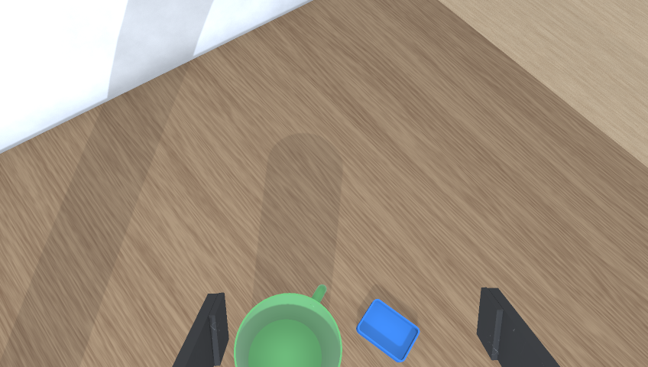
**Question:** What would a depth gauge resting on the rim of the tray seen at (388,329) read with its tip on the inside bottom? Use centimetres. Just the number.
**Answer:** 0.8

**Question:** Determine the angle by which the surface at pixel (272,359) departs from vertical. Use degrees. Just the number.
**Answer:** 90

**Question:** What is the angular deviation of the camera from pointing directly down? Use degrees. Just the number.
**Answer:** 28

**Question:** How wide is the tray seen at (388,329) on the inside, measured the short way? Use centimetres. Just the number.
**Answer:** 4.3

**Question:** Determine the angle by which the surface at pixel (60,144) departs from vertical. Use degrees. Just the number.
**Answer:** 90

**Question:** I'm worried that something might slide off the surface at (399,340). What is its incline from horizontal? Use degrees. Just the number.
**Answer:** 0

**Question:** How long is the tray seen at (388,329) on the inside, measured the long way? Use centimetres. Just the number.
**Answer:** 6.2

